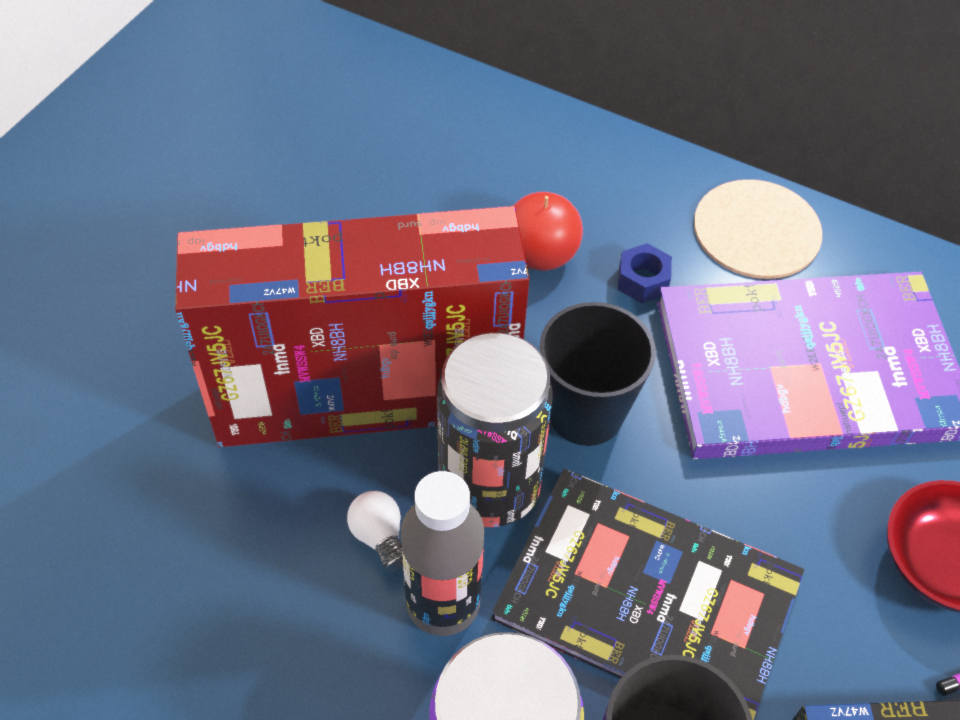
Estimate, in the real 3D scene, the distance from the book near column 810, row 364 to the bulb near column 378, row 526. Tell me briefly.
Around 336 mm.
Say which is nearer to the lens: the coaster near column 757, row 229 or the box near column 342, row 318. Tell me briefly.
It looks like the box is nearer.
Estimate depth: pixel column 623, row 558. Tell me briefly.
Depth: 765 mm.
Estimate depth: the bulb near column 378, row 526. Tell me briefly.
Depth: 754 mm.
